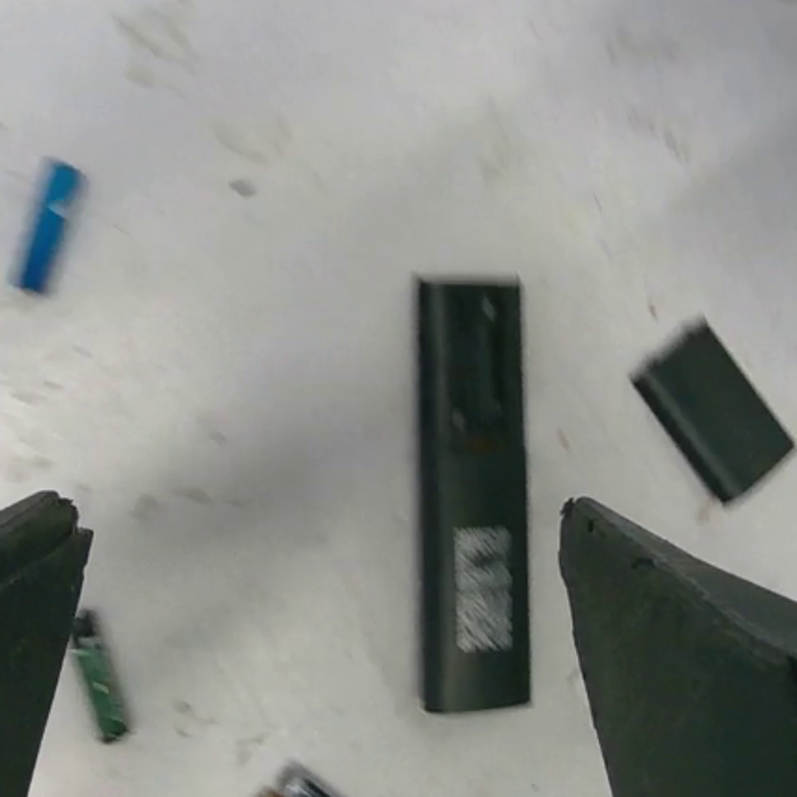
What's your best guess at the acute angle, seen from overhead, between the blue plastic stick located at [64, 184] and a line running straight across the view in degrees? about 76°
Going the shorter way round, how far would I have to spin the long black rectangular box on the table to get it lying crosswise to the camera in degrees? about 90°
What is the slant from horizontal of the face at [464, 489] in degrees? about 2°
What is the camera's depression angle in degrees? about 74°
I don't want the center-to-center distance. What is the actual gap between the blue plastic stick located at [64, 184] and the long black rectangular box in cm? about 11.8 cm
